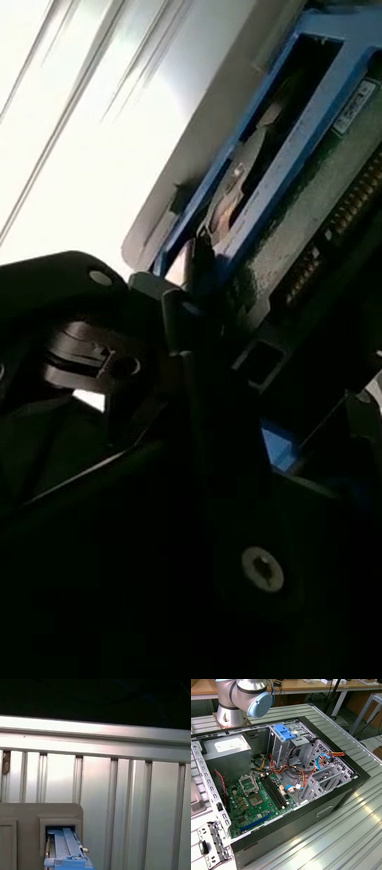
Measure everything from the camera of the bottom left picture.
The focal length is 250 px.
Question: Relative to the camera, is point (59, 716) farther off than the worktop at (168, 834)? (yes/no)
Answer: yes

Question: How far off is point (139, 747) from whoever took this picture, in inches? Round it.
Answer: 12 inches

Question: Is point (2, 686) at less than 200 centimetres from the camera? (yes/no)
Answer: yes

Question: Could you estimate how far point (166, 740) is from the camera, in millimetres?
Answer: 305 millimetres

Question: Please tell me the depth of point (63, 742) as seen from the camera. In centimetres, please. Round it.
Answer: 28 centimetres

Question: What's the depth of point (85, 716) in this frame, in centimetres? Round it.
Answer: 113 centimetres

